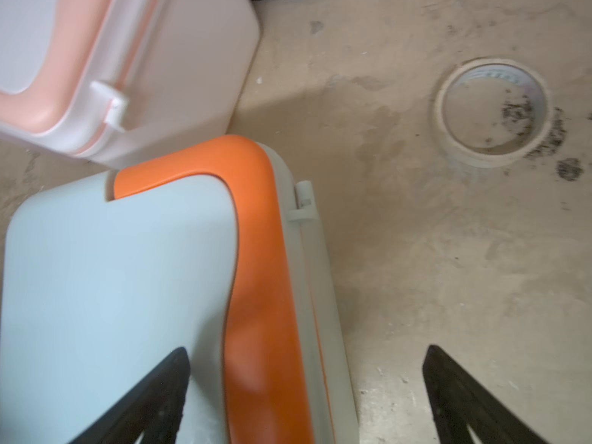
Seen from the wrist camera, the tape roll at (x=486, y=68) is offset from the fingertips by 0.168 metres right.
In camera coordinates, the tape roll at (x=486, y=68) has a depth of 0.238 metres.
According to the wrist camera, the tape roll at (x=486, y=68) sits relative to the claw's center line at 0.097 metres up.
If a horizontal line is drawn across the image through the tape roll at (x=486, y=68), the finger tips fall below it.
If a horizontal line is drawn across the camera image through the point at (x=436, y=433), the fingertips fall above it.
